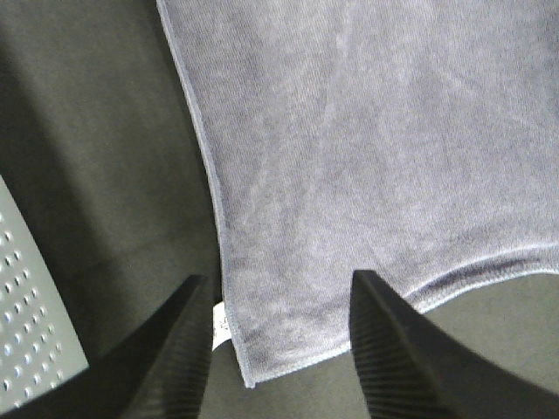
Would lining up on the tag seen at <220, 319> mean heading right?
no
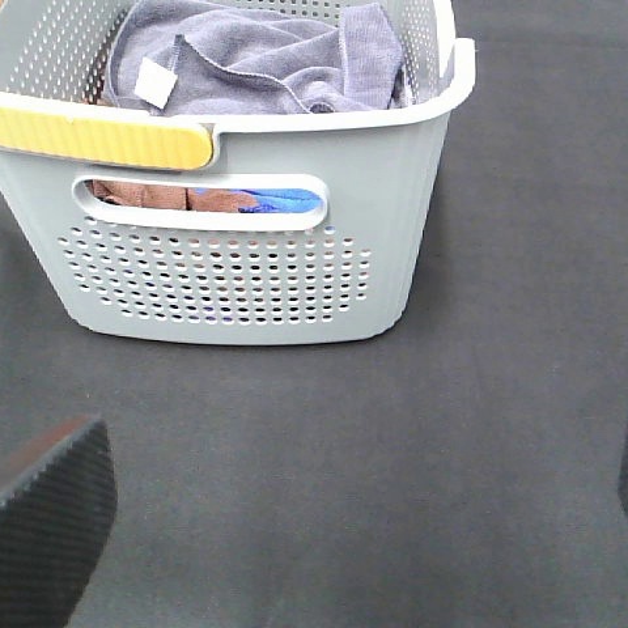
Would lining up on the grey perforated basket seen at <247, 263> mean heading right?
no
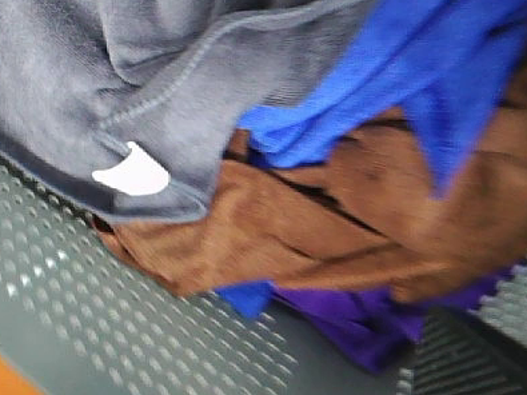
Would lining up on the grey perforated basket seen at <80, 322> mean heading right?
no
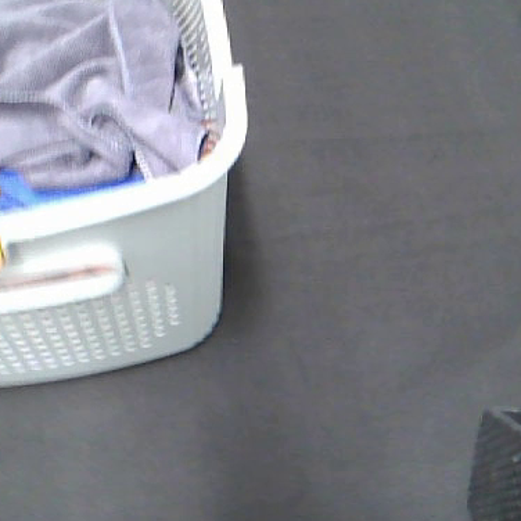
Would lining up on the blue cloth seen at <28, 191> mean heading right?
no
